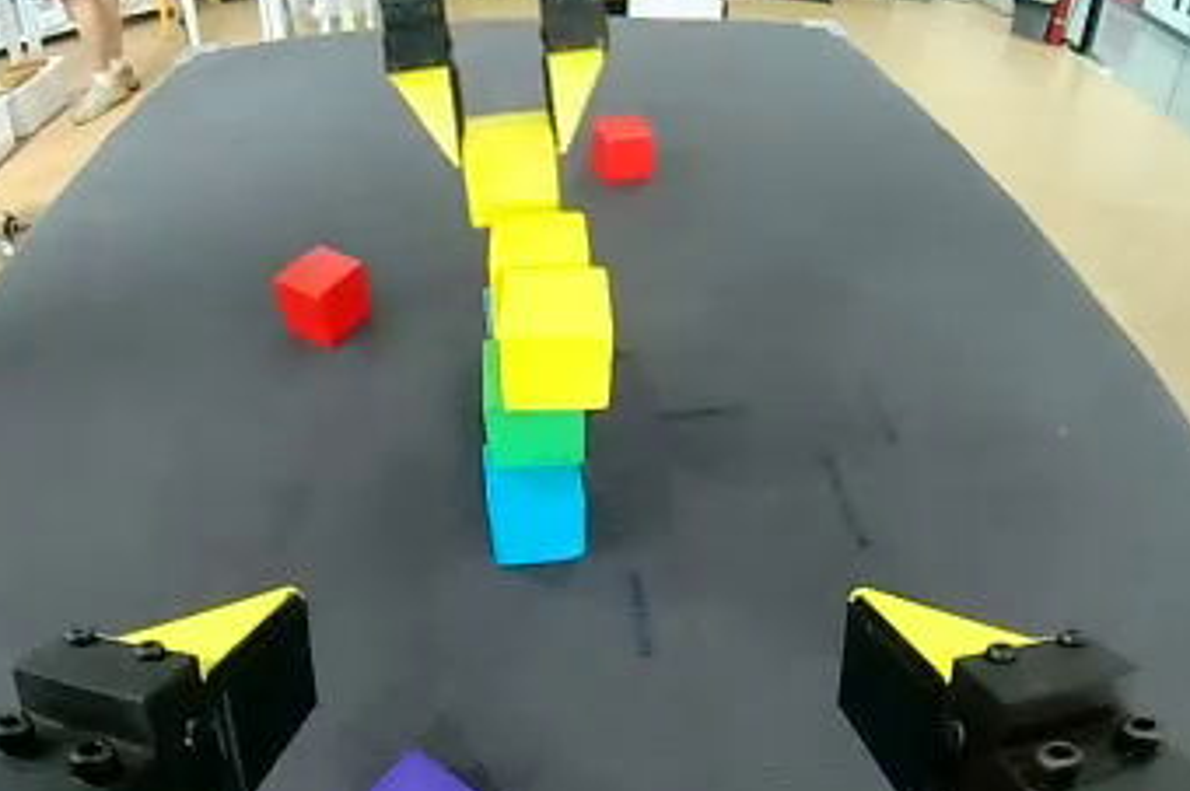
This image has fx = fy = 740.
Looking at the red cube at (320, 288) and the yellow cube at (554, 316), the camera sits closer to the yellow cube.
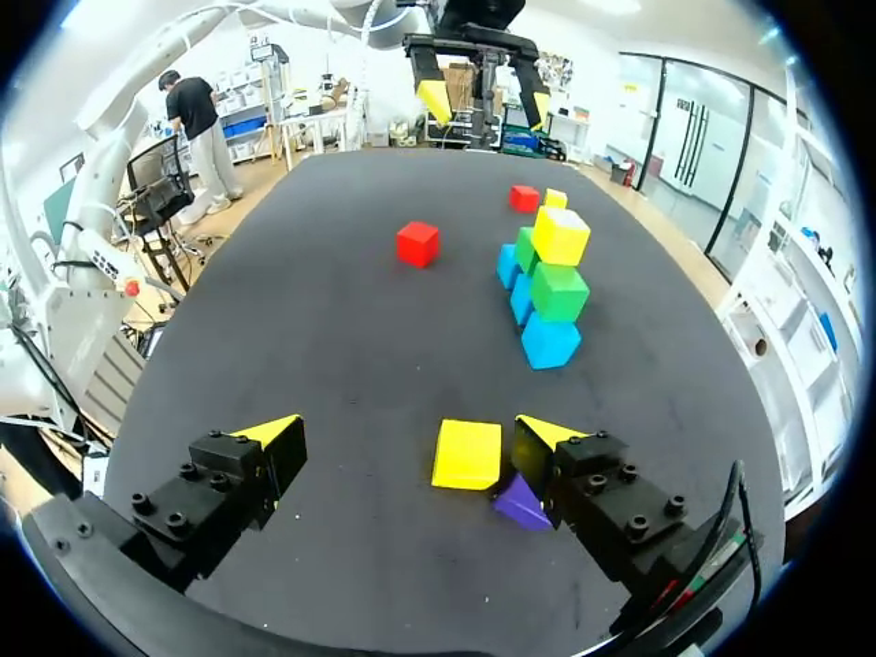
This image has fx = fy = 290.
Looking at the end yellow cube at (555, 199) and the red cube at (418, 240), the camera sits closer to the red cube.
